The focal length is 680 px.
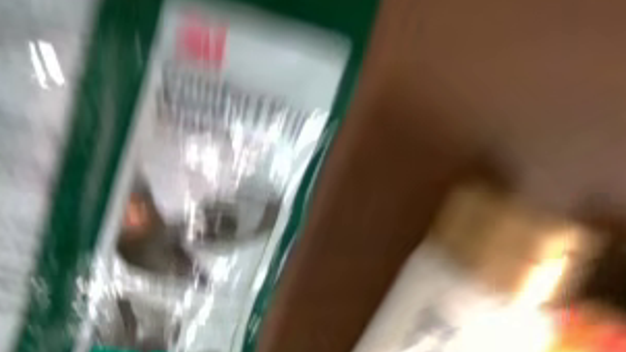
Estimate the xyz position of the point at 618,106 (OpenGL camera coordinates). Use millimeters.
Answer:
(116, 26, -256)

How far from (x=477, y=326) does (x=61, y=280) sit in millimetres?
136

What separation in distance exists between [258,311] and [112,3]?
11.7 cm

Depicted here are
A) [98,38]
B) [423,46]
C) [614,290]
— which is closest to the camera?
[98,38]

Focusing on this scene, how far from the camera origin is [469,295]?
0.214 m

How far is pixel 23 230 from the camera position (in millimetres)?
218

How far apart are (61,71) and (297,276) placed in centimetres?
10.8

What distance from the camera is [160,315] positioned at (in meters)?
0.222

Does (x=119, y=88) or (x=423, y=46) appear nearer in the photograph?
(x=119, y=88)

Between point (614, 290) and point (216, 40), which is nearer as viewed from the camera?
point (216, 40)

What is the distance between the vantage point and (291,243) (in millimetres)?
242

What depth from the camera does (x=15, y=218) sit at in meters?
0.217

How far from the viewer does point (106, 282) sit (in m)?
0.220

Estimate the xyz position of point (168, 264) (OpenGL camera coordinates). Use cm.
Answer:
(-4.7, -2.9, -22.1)

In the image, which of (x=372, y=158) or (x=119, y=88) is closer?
(x=119, y=88)

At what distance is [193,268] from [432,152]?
0.313 feet

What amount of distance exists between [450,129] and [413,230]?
0.040 meters

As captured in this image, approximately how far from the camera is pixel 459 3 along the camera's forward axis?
0.792 feet

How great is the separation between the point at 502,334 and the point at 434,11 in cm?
11.3

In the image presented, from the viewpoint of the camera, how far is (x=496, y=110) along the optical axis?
9.82 inches

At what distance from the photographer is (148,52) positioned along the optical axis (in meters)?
0.214

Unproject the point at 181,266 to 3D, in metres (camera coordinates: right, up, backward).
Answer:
(-0.044, -0.030, -0.222)

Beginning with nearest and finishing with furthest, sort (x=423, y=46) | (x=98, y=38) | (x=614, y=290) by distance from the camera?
(x=98, y=38), (x=423, y=46), (x=614, y=290)
